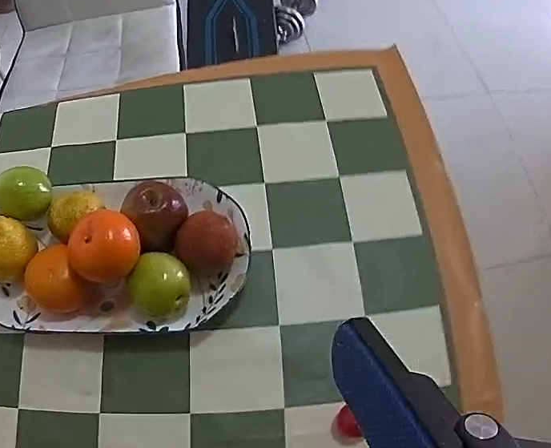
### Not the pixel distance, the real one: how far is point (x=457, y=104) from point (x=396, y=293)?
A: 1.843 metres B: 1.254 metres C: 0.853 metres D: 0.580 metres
B

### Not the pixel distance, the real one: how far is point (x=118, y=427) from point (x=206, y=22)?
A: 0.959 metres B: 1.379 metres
B

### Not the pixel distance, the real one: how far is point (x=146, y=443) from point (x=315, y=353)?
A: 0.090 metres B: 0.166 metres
B

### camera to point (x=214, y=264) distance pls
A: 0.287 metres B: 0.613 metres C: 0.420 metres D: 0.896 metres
C

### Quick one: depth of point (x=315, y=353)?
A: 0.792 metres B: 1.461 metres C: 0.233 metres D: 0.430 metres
D

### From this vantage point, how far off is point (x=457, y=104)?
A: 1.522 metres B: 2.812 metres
A

